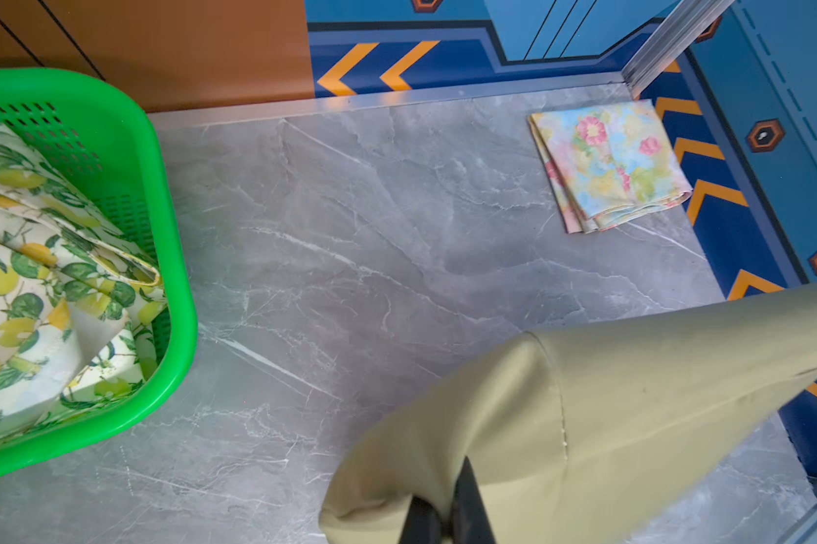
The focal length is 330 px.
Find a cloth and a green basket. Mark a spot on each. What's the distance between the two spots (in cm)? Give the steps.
Cloth: at (606, 153), depth ≈ 50.8 cm
Green basket: at (72, 115), depth ≈ 26.7 cm
Difference in the image plane ≈ 55.7 cm
Depth difference = 50.8 - 26.7 = 24.1 cm
Total distance = sqrt(difference in the image plane^2 + depth difference^2) = sqrt(55.7^2 + 24.1^2) = 60.7 cm
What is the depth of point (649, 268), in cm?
51.0
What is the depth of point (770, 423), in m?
0.506
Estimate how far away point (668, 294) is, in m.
0.509
